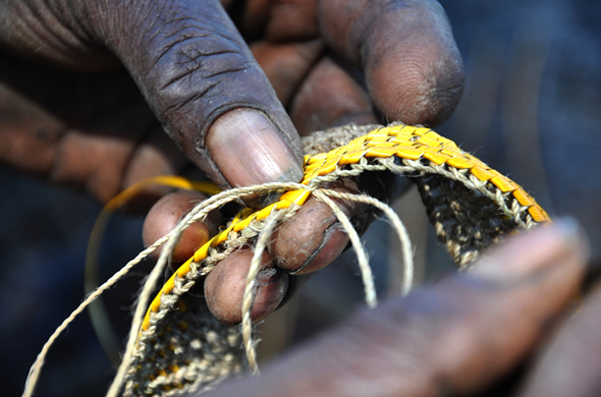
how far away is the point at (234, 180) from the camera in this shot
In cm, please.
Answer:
11.9 centimeters, roughly.
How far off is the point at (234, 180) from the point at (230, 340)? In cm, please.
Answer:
Somewhere around 4.9 centimeters.
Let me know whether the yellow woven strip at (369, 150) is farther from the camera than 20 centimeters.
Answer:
no
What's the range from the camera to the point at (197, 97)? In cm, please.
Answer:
The depth is 11.9 centimeters.
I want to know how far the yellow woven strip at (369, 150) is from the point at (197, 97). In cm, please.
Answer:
My estimate is 3.9 centimeters.
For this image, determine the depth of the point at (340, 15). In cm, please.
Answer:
15.8 centimeters or so.
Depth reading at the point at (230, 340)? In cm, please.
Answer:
Estimated at 14.5 centimeters.
